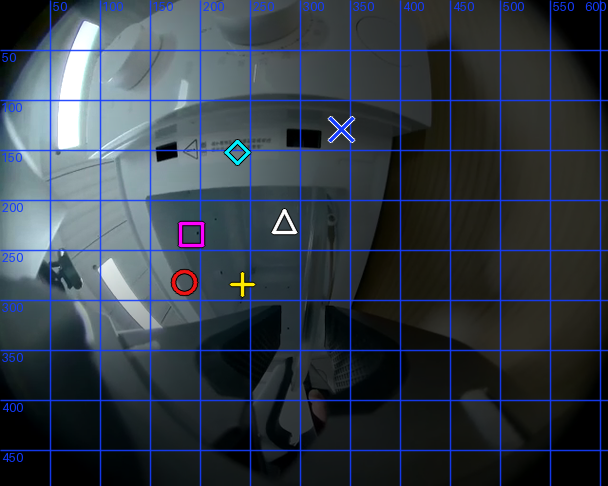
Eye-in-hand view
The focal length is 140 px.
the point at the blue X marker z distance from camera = 76 mm
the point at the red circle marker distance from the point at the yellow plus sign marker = 205 mm
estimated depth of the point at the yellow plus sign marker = 329 mm
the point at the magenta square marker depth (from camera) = 153 mm
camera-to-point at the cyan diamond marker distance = 77 mm
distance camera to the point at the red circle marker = 133 mm
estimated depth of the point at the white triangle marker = 356 mm
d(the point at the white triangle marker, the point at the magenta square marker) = 226 mm
